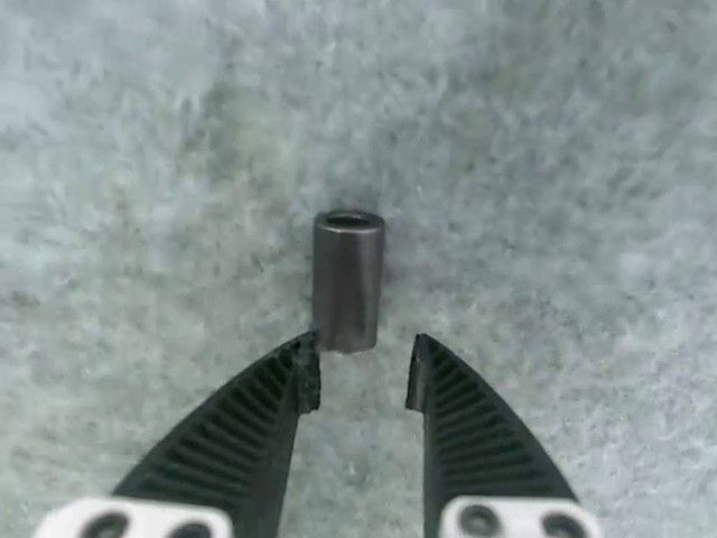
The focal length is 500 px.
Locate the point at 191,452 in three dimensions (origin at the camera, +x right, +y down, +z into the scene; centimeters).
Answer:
(-3.1, 3.2, 8.8)

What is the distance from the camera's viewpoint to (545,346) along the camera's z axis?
150 mm

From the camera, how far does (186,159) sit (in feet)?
0.433

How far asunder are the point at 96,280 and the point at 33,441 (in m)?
0.062

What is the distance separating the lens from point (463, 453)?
9.1 cm

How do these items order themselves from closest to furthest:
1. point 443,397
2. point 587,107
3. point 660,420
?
1. point 443,397
2. point 587,107
3. point 660,420

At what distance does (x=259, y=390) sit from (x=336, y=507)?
0.085 meters

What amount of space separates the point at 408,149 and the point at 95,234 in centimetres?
8.8

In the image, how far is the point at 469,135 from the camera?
5.14 inches

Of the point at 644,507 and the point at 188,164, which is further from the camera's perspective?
the point at 644,507

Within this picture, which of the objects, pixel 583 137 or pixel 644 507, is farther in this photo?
pixel 644 507

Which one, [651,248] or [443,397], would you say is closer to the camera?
[443,397]

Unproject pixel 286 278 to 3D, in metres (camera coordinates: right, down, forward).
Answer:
(-0.023, 0.003, 0.143)

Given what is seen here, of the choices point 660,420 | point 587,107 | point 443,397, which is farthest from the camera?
point 660,420

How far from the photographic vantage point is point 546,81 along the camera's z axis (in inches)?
4.99

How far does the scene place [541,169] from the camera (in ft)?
0.438

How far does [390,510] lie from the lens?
6.75 inches

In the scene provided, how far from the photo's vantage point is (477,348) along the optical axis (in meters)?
0.150

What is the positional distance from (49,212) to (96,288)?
2.4cm

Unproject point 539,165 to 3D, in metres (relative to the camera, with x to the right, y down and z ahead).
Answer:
(0.045, -0.027, 0.133)

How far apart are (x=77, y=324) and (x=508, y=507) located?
128 mm

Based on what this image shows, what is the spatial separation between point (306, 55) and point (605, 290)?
103mm

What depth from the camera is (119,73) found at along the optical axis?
0.125 meters
